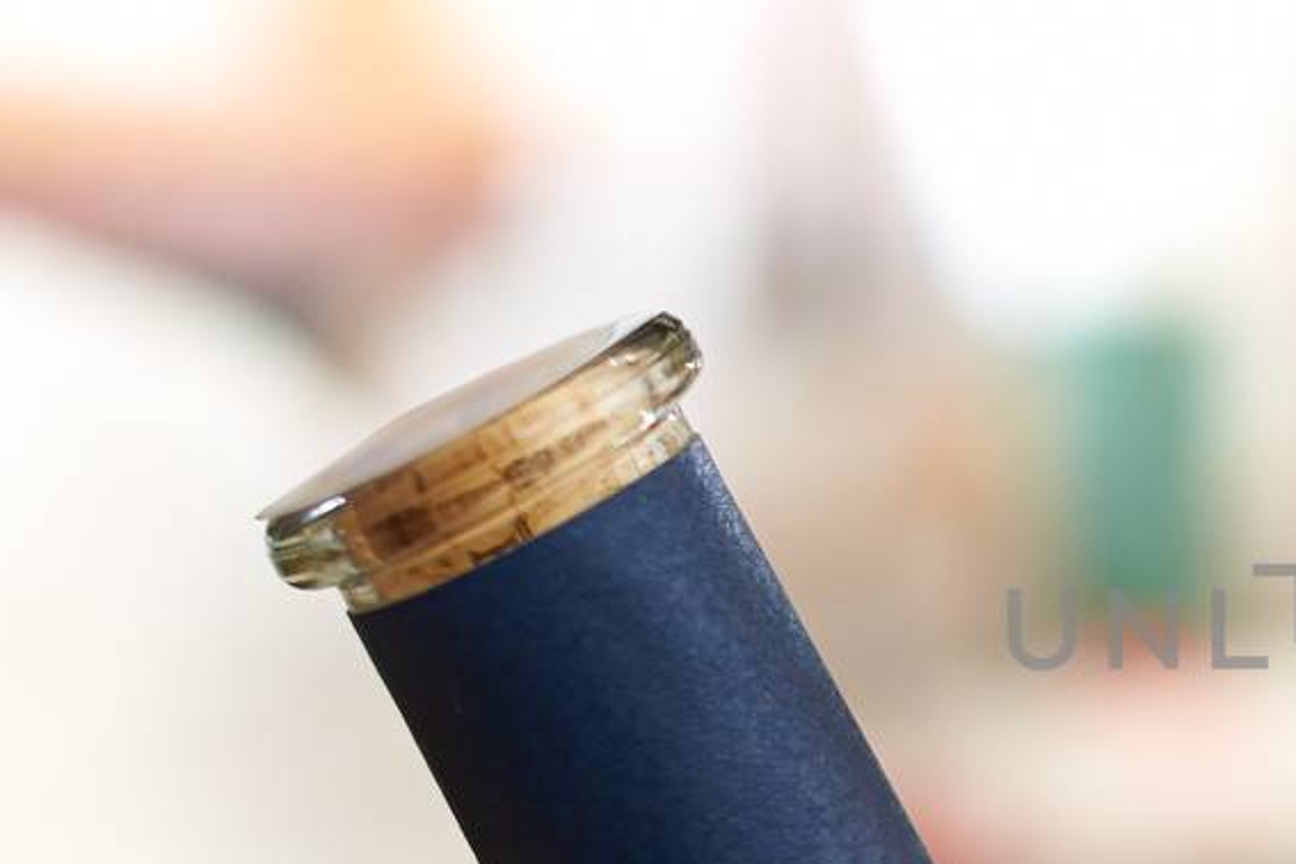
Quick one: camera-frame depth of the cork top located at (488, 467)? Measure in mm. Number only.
441
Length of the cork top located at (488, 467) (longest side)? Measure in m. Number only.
0.033
